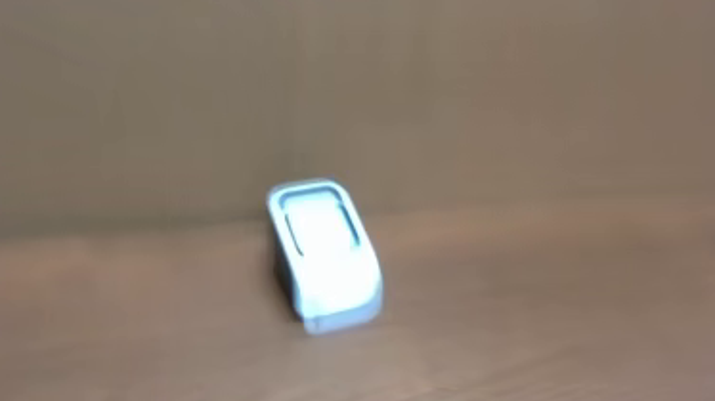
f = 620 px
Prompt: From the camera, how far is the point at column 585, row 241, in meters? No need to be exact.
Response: 0.81 meters

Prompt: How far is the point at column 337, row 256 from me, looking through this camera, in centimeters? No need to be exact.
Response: 63 centimeters

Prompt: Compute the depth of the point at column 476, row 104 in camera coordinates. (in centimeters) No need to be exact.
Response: 76 centimeters

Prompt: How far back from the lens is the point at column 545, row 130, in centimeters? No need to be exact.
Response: 81 centimeters

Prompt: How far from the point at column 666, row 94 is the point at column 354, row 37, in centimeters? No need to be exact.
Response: 44 centimeters

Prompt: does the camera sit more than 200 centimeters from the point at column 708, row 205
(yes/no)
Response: no

